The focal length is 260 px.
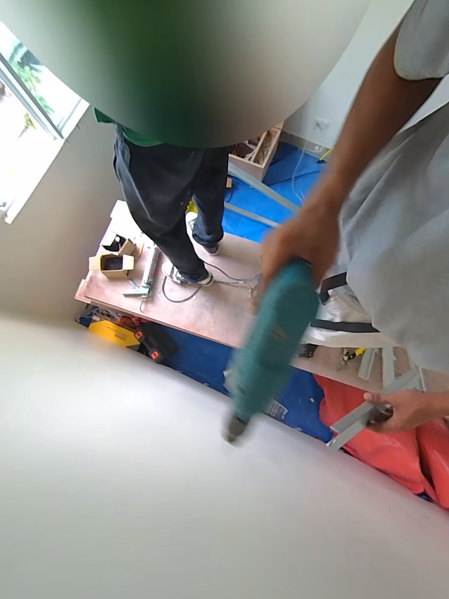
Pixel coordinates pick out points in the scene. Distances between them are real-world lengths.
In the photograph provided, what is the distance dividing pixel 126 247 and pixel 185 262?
1.490ft

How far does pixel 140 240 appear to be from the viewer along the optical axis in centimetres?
155.4

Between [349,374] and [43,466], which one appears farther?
[349,374]

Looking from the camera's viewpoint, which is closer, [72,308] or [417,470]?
[417,470]

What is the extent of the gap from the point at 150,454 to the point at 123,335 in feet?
3.966

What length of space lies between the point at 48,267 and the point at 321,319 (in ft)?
7.808

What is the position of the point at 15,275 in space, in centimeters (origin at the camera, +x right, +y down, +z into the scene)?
(-166.5, -18.8, 207.9)

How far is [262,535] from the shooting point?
712 millimetres

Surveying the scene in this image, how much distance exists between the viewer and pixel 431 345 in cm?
35.8

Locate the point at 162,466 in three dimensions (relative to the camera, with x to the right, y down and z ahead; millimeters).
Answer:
(-229, 621, 966)

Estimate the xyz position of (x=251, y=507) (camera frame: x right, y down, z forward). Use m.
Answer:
(0.084, 0.657, 0.823)

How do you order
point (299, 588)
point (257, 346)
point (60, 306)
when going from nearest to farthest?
point (257, 346), point (299, 588), point (60, 306)

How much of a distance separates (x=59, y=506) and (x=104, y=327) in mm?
1379

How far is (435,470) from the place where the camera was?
1.519 m

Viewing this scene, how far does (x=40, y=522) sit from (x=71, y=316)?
191.0 cm

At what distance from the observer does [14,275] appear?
2.072 m

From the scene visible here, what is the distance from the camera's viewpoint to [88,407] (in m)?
1.087

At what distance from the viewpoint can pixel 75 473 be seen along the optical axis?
87.8cm

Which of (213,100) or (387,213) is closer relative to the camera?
(387,213)

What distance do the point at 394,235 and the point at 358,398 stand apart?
5.227ft

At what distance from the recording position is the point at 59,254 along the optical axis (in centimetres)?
227.7

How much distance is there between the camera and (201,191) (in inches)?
40.43

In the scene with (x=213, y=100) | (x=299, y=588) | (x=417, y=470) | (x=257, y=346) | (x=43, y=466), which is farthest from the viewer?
(x=417, y=470)
